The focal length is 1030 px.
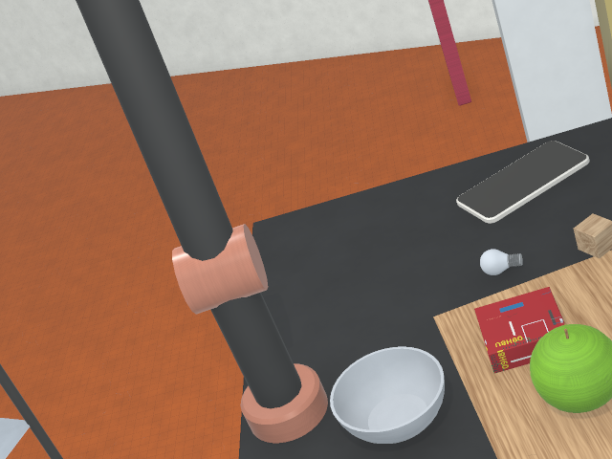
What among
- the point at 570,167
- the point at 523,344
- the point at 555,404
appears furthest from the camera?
the point at 570,167

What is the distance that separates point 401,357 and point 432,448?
0.10 m

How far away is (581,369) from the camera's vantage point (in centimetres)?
89.8

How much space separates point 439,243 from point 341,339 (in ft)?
0.59

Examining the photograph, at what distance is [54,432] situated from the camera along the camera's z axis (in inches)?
108.19

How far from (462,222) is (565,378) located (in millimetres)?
374

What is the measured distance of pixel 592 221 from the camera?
3.656 feet

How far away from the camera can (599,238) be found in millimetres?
1097

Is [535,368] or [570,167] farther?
[570,167]

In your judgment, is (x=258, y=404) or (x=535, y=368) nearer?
(x=535, y=368)

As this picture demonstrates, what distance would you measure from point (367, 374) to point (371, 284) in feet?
0.61

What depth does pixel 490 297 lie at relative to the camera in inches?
43.95

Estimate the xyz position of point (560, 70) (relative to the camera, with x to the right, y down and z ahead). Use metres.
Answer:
(0.689, -0.430, 2.777)

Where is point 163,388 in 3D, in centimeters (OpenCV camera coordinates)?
(-37.9, 42.5, 274.6)

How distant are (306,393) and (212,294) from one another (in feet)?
0.54

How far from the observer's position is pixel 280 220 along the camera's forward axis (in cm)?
139.0

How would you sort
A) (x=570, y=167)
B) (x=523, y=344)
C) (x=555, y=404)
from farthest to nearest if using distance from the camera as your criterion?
(x=570, y=167)
(x=523, y=344)
(x=555, y=404)

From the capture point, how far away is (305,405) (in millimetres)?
1025

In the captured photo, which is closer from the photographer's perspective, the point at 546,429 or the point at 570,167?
the point at 546,429

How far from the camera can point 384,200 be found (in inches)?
52.92

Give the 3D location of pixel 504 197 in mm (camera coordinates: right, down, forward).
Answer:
(240, -39, 1245)

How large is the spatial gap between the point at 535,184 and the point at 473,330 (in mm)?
252

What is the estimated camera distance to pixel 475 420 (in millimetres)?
979
